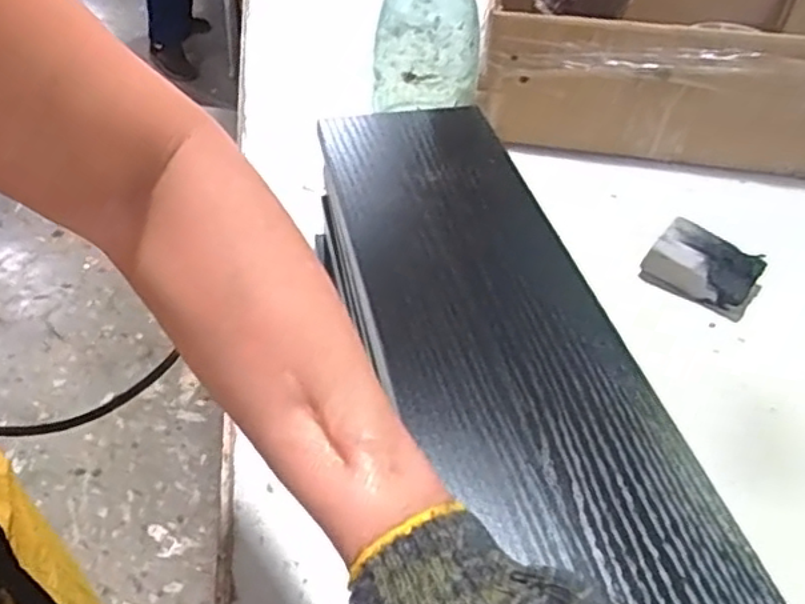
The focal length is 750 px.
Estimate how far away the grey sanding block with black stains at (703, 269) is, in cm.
54.4
